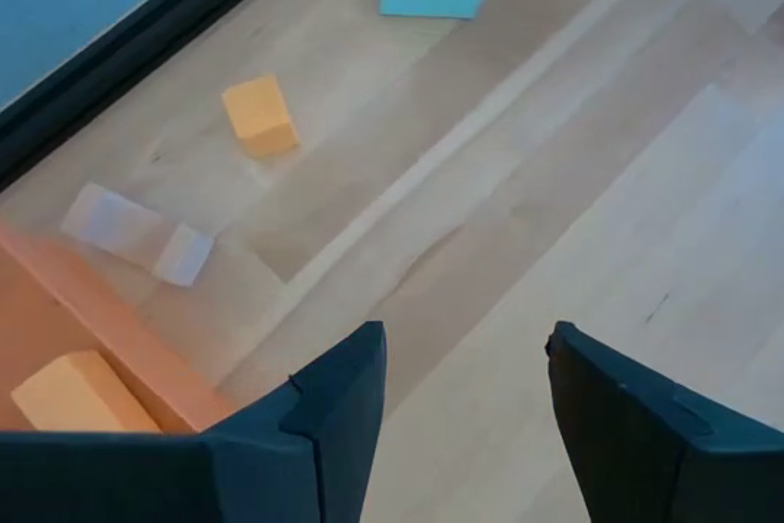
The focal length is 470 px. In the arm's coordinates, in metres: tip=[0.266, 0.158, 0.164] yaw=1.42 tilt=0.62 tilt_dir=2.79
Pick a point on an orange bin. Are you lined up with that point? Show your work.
Orange bin: at (34, 314)
Going straight down, the gripper lands at: (400, 373)
Offset right in the picture ≈ -0.203 m
Offset up in the picture ≈ 0.031 m
Picture right, in the arm's axes = (cos(yaw), sin(yaw)) = (cos(1.42), sin(1.42)) = (0.150, 0.989)
Picture up, in the arm's axes = (-sin(yaw), cos(yaw)) = (-0.989, 0.150)
Move = offset right · picture right + offset up · picture up = -0.203 · (0.150, 0.989) + 0.031 · (-0.989, 0.150) = (-0.061, -0.196) m
Goal = tip + move = (0.266, 0.158) + (-0.061, -0.196) = (0.205, -0.038) m
Distance to move = √((-0.061)² + (-0.196)²) = 0.205 m
Lined up (within 0.02 m)? 0.205 ≥ 0.02, so no
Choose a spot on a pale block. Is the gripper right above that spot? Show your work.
Pale block: at (137, 231)
Going straight down, the gripper lands at: (400, 373)
Offset right in the picture ≈ -0.148 m
Offset up in the picture ≈ 0.075 m
Picture right, in the arm's axes = (cos(yaw), sin(yaw)) = (cos(1.42), sin(1.42)) = (0.150, 0.989)
Picture up, in the arm's axes = (-sin(yaw), cos(yaw)) = (-0.989, 0.150)
Move = offset right · picture right + offset up · picture up = -0.148 · (0.150, 0.989) + 0.075 · (-0.989, 0.150) = (-0.096, -0.135) m
Goal = tip + move = (0.266, 0.158) + (-0.096, -0.135) = (0.170, 0.023) m
Distance to move = √((-0.096)² + (-0.135)²) = 0.166 m
Lined up (within 0.02 m)? 0.166 ≥ 0.02, so no
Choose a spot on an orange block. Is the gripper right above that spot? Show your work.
Orange block: at (79, 395)
Going straight down, the gripper lands at: (400, 373)
Offset right in the picture ≈ -0.157 m
Offset up in the picture ≈ -0.013 m
Picture right, in the arm's axes = (cos(yaw), sin(yaw)) = (cos(1.42), sin(1.42)) = (0.150, 0.989)
Picture up, in the arm's axes = (-sin(yaw), cos(yaw)) = (-0.989, 0.150)
Move = offset right · picture right + offset up · picture up = -0.157 · (0.150, 0.989) + (-0.013) · (-0.989, 0.150) = (-0.011, -0.157) m
Goal = tip + move = (0.266, 0.158) + (-0.011, -0.157) = (0.255, 0.001) m
Distance to move = √((-0.011)² + (-0.157)²) = 0.157 m
Lined up (within 0.02 m)? 0.157 ≥ 0.02, so no
